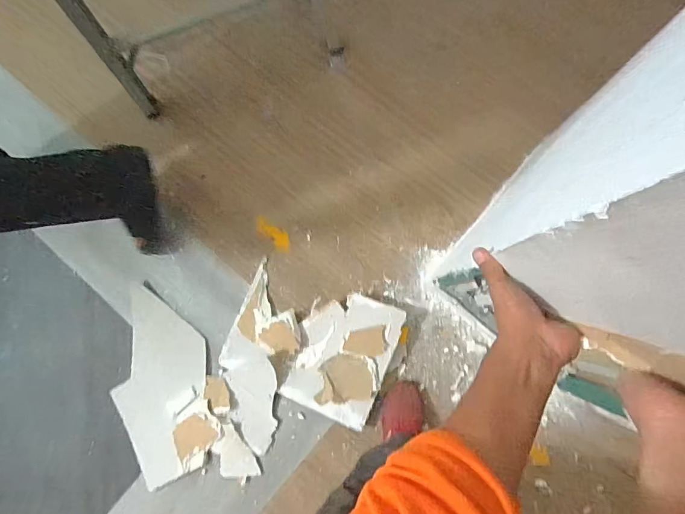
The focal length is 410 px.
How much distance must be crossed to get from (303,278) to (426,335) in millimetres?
364

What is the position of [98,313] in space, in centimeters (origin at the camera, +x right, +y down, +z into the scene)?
(-71.7, 16.6, 120.3)

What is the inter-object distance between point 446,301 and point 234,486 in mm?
727

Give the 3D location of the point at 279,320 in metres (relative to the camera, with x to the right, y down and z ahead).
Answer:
(-0.162, 0.162, 1.053)

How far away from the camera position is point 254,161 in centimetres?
119.2

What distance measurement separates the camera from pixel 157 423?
107.9 centimetres

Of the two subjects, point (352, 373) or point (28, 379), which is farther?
point (28, 379)

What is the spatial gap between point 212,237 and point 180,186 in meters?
0.176

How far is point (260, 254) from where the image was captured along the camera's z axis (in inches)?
44.72

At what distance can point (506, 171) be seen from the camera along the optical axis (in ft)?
3.608

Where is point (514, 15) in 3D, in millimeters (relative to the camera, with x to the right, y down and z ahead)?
(477, -672, 1139)

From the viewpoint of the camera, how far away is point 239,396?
106.0cm

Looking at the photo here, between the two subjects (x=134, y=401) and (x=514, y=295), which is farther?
(x=134, y=401)

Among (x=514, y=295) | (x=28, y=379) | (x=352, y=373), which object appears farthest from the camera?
(x=28, y=379)

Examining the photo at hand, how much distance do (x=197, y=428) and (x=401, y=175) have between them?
2.838 feet

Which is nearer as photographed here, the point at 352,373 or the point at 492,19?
the point at 352,373

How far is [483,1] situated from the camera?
1.145 m

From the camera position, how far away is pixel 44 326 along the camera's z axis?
3.866ft

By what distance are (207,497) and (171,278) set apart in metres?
0.586

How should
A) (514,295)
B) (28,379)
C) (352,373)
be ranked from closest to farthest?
1. (514,295)
2. (352,373)
3. (28,379)

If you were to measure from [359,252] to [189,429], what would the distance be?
0.643m

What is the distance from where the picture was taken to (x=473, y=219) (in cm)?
108.7

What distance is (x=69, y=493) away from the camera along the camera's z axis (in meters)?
1.129
